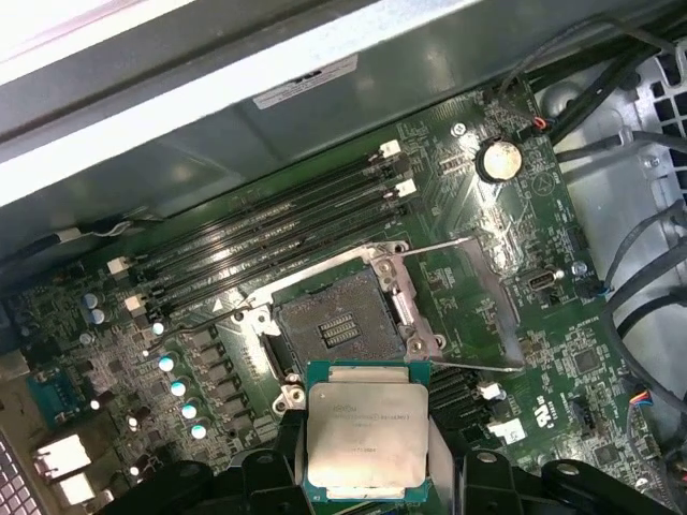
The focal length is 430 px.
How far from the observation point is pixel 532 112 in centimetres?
22.4

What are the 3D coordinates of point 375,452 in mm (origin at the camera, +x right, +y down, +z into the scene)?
(12, 67, 151)

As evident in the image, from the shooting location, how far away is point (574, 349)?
9.41 inches

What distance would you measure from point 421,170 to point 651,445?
210 mm

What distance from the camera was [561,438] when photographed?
24.4 cm

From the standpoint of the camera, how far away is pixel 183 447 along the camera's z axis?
9.46 inches

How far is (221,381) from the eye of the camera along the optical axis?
0.234 meters

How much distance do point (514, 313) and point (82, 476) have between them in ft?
0.793

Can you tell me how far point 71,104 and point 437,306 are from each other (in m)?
0.196

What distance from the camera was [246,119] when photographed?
0.124 metres

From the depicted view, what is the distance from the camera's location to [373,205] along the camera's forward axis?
22.5 centimetres

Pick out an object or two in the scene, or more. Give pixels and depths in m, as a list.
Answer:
- dark square socket (338, 321): 0.232 m
- cpu (367, 429): 0.151 m

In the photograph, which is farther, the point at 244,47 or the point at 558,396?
the point at 558,396

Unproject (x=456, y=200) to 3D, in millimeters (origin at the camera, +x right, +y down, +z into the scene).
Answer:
(62, -34, 229)

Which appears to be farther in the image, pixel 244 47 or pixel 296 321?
pixel 296 321

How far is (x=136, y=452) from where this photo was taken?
0.239 meters

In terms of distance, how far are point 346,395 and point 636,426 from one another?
7.86 inches
